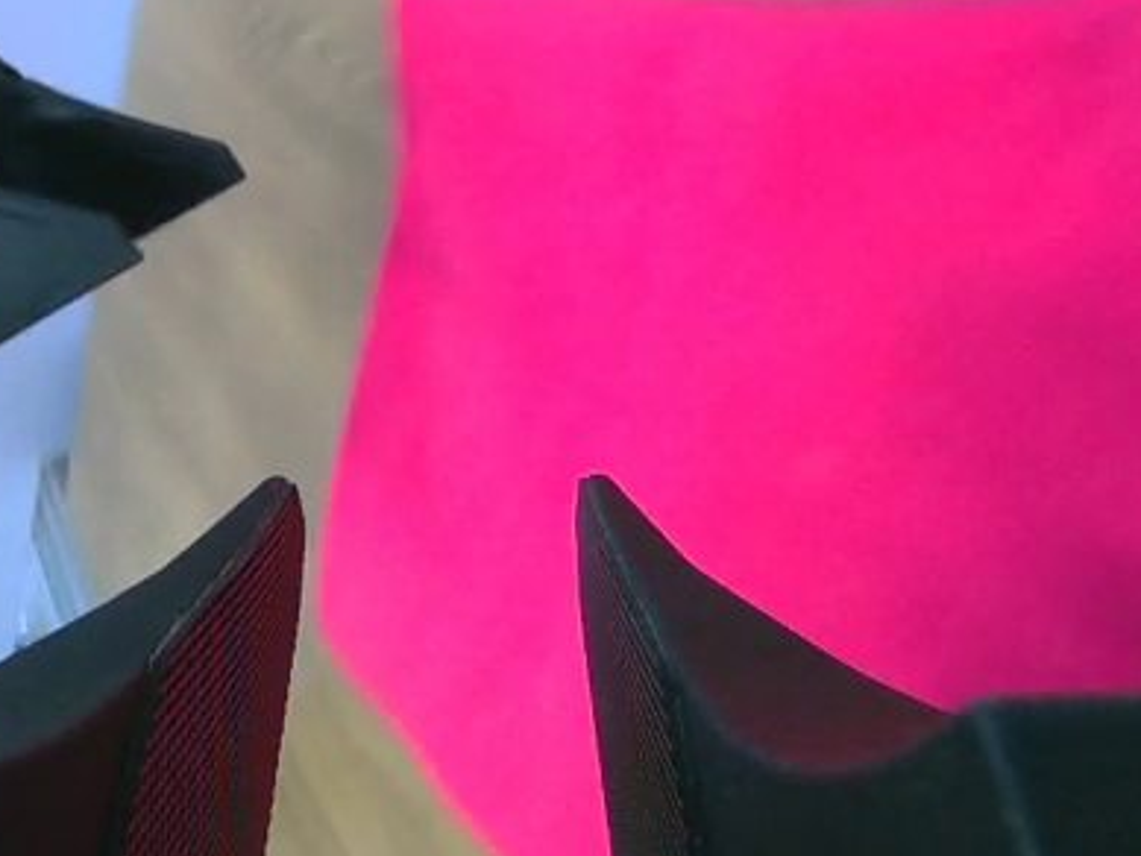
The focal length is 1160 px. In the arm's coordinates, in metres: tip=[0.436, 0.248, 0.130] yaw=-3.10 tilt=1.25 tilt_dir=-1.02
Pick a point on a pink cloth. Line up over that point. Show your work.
Pink cloth: at (978, 312)
Spot straight below the gripper: (889, 485)
Error right in the picture ≈ 0.018 m
Error up in the picture ≈ 0.028 m
Picture right, in the arm's axes = (cos(yaw), sin(yaw)) = (cos(-3.10), sin(-3.10)) = (-0.999, -0.042)
Picture up, in the arm's axes = (-sin(yaw), cos(yaw)) = (0.042, -0.999)
Move = error right × picture right + error up × picture up = 0.018 × (-0.999, -0.042) + 0.028 × (0.042, -0.999) = (-0.017, -0.029) m
New position = tip + move = (0.436, 0.248) + (-0.017, -0.029) = (0.419, 0.219) m
Distance to move = √((-0.017)² + (-0.029)²) = 0.034 m
Lined up already (within 0.02 m)? 0.034 ≥ 0.02, so no
